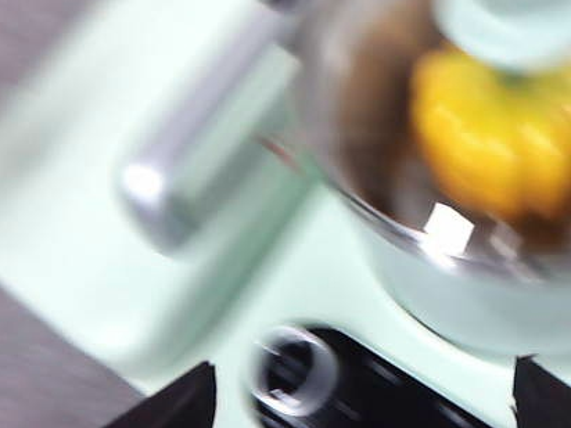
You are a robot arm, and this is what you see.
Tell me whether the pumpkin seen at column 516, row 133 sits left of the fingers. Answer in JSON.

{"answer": false}

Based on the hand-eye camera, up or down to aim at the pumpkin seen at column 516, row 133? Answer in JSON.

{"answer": "up"}

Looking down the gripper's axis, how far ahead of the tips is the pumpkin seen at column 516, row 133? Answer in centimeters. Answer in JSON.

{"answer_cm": 13.0}

